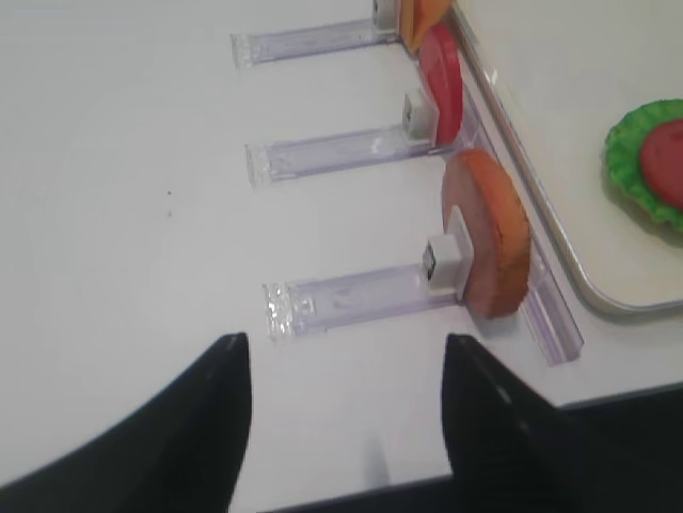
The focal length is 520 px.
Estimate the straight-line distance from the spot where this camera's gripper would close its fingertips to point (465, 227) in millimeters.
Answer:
197

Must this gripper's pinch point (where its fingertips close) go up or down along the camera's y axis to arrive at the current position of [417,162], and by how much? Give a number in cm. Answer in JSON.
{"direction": "up", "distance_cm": 8.3}

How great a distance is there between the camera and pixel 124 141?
430 mm

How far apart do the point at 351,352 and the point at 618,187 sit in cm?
23.3

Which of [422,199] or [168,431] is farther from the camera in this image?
[422,199]

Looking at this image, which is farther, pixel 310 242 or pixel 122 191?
pixel 122 191

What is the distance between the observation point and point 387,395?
31.2 centimetres

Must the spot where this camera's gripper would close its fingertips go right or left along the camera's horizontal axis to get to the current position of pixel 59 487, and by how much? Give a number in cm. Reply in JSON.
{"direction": "left", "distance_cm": 3.4}

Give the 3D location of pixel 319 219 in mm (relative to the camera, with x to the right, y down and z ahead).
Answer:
(-17, -10, 382)

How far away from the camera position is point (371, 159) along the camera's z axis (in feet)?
1.35

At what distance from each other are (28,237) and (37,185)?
0.05m

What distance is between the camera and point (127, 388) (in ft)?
1.05

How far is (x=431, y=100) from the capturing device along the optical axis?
1.241 feet

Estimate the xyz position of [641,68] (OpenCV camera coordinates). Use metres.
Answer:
(0.255, -0.140, 0.450)

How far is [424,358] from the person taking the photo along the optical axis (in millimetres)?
323

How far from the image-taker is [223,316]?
1.125 feet

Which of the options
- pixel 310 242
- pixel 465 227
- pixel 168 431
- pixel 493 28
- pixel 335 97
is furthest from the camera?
pixel 493 28

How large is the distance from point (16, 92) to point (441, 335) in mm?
420

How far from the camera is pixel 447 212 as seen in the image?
13.17 inches

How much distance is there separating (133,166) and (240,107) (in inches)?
3.94

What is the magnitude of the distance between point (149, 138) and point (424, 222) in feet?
0.77

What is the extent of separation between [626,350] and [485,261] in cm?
12.0

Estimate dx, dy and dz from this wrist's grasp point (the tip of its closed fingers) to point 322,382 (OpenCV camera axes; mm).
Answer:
(-13, 62, 197)

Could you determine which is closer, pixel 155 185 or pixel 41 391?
pixel 41 391

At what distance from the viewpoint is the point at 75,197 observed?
40.0 centimetres

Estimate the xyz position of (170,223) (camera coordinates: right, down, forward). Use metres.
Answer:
(-0.126, -0.007, 0.384)

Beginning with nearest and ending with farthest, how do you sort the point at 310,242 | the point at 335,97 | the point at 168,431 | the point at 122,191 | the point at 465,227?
the point at 168,431 < the point at 465,227 < the point at 310,242 < the point at 122,191 < the point at 335,97
